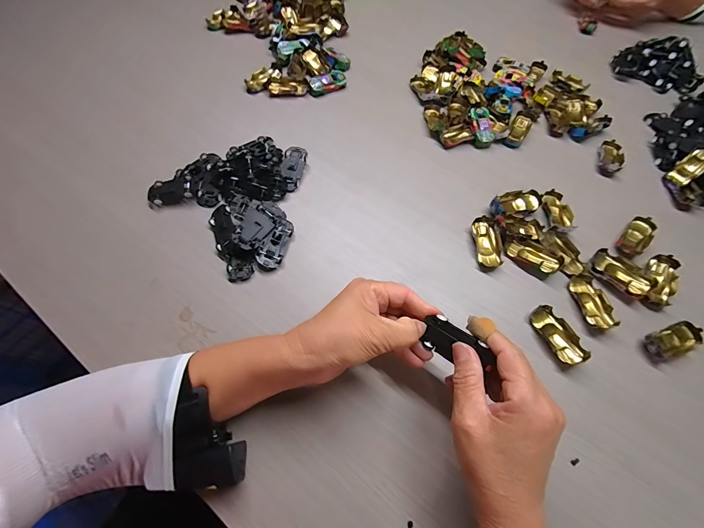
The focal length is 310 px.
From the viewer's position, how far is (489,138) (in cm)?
45.3

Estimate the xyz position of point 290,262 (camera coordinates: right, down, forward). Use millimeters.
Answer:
(-72, -2, 366)

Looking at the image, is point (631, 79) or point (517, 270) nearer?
point (517, 270)

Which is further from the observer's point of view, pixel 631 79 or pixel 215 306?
pixel 631 79

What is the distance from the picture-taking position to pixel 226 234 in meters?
0.369

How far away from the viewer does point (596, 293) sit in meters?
0.354

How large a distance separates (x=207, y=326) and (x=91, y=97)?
59.2 cm

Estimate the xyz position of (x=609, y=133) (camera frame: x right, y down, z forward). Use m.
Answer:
(0.403, -0.204, 0.486)

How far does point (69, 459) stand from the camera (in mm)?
227

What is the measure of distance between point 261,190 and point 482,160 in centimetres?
31.9

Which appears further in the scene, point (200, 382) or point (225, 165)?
point (225, 165)

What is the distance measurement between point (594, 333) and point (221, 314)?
1.329ft

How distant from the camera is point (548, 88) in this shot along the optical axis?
51.8cm

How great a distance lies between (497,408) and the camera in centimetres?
21.9

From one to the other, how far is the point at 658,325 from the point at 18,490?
584 millimetres

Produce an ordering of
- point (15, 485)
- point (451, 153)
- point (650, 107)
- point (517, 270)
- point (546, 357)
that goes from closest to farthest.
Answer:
point (15, 485)
point (546, 357)
point (517, 270)
point (451, 153)
point (650, 107)

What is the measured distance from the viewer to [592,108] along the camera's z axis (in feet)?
1.613

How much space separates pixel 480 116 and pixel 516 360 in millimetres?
377

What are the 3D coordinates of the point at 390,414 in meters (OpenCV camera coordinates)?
(0.036, 0.144, 0.297)

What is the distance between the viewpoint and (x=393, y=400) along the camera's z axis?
303mm

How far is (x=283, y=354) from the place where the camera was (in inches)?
9.48

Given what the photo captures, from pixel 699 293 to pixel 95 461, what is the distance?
2.100ft

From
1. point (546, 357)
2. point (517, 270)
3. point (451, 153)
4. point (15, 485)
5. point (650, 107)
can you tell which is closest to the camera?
point (15, 485)
